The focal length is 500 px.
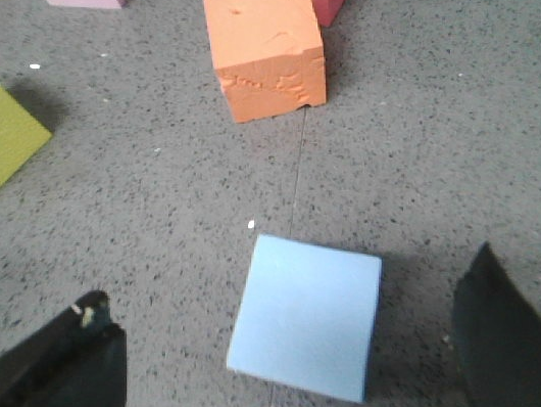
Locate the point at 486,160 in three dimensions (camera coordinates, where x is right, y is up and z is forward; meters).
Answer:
(0.130, 0.026, 0.302)

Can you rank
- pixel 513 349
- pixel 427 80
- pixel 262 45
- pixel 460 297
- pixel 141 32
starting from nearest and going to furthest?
pixel 513 349
pixel 460 297
pixel 262 45
pixel 427 80
pixel 141 32

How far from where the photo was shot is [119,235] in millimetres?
314

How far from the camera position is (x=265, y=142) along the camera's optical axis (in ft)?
1.069

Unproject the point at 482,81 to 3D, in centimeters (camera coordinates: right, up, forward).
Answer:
(13.7, 7.9, 32.3)

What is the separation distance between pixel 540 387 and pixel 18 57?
401mm

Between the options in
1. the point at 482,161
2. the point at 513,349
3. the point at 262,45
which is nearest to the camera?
the point at 513,349

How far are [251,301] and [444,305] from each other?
0.372 ft

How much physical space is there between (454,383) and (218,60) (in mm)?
211

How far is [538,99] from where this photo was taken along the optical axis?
313 millimetres

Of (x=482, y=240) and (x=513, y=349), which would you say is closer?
(x=513, y=349)

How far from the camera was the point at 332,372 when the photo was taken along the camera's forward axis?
0.211 m

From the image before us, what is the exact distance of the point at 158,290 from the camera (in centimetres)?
29.7

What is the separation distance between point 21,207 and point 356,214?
0.704 feet

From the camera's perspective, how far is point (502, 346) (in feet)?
0.304

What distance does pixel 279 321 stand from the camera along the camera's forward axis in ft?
0.728

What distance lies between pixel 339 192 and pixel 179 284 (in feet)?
0.361

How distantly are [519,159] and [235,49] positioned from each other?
0.179m

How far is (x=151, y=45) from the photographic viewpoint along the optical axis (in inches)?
14.52

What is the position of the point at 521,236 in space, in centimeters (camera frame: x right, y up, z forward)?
(14.0, -1.8, 28.3)

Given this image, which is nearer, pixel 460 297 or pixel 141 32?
pixel 460 297

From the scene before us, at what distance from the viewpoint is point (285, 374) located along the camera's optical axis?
213 mm

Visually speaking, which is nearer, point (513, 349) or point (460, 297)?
point (513, 349)
